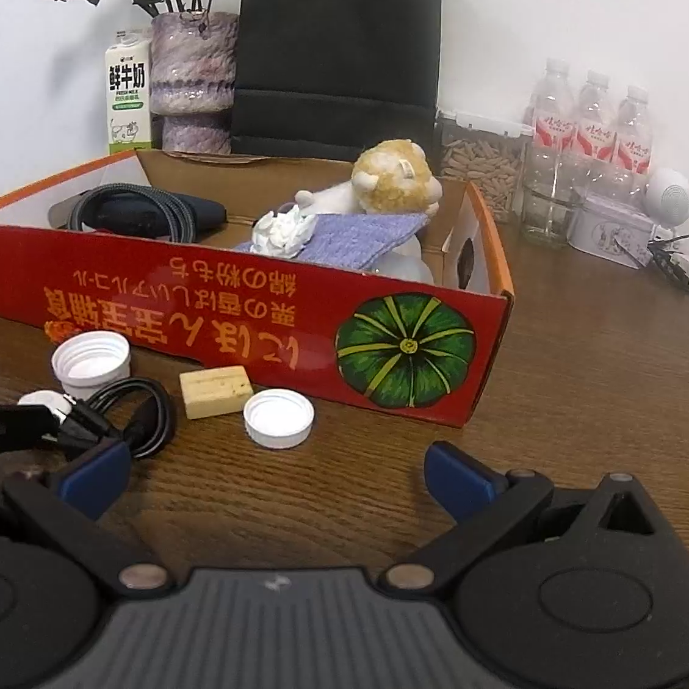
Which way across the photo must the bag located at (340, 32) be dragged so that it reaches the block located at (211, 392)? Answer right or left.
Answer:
left
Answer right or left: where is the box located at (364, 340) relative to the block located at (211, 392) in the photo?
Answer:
right
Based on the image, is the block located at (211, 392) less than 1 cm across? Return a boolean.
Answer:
false
